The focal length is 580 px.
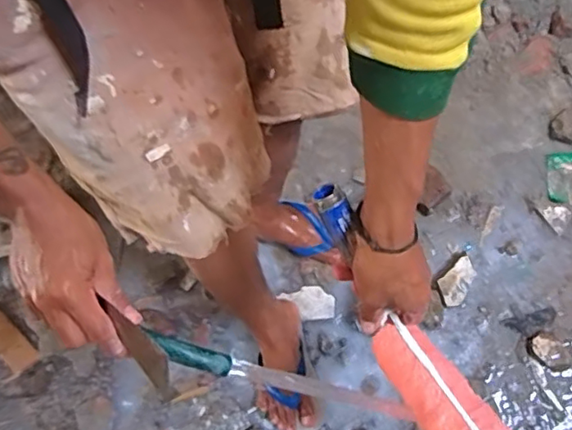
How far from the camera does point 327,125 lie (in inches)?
48.06

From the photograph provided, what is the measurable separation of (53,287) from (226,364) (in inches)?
6.05

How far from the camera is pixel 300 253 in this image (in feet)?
3.62

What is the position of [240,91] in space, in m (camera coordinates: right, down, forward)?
(-0.041, -0.118, 0.591)

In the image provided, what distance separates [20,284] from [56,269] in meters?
0.04

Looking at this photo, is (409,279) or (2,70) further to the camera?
(2,70)

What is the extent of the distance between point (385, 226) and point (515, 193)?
79.9 centimetres

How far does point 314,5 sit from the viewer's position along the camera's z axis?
0.59 meters

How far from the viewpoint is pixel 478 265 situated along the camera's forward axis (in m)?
1.09

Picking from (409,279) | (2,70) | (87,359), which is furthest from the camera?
(87,359)

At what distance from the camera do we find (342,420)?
1.03m

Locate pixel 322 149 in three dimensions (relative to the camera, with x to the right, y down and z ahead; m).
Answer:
(0.081, -0.131, 1.218)

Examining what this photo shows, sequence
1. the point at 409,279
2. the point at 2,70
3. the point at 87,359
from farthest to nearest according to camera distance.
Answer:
the point at 87,359 > the point at 2,70 > the point at 409,279

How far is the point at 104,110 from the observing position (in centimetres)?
54.2

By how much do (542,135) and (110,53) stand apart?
93.2cm

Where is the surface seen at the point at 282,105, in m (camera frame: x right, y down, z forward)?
(0.001, -0.128, 0.712)

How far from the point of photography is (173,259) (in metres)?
1.18

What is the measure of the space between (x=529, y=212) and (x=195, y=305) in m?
0.68

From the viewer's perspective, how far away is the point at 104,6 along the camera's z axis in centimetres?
47.6

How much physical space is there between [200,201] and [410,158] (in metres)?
0.31

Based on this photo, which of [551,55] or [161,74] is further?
[551,55]

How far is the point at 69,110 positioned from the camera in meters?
0.54

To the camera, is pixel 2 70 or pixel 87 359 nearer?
pixel 2 70
